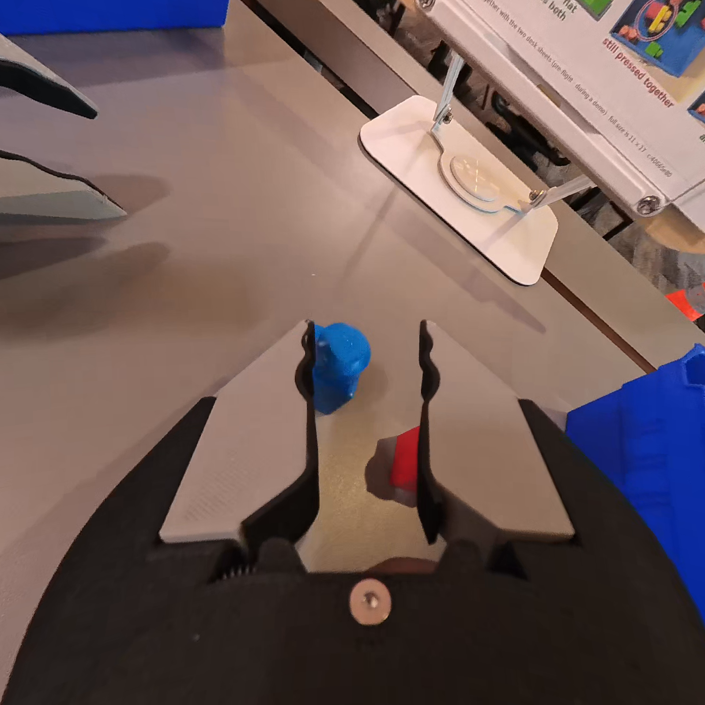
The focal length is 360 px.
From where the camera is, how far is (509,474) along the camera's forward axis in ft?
0.233

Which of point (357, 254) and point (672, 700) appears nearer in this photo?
point (672, 700)

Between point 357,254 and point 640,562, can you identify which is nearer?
point 640,562

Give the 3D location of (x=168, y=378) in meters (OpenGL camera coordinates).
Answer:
(-0.093, -0.013, -0.186)

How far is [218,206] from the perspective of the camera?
24.2 centimetres

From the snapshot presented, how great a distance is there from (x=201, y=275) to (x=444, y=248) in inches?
8.15

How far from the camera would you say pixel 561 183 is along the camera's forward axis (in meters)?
2.371

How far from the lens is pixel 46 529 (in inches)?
5.71

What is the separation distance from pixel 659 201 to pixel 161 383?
316 mm

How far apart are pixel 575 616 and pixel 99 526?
0.077 m

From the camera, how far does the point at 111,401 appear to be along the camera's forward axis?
0.564 feet

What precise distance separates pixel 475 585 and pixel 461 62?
0.378 metres

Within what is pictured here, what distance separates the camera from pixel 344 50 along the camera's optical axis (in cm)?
39.3

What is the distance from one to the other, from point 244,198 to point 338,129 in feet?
0.457

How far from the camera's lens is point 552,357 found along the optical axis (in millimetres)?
314

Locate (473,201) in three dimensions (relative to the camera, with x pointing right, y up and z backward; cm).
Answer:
(12.3, 15.3, -35.4)

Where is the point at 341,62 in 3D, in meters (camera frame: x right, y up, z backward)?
(-0.010, 0.307, -0.380)

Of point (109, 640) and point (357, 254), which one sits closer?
point (109, 640)

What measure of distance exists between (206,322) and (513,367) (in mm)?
233

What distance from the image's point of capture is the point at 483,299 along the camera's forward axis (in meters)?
0.310

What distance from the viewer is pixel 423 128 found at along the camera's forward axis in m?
0.384
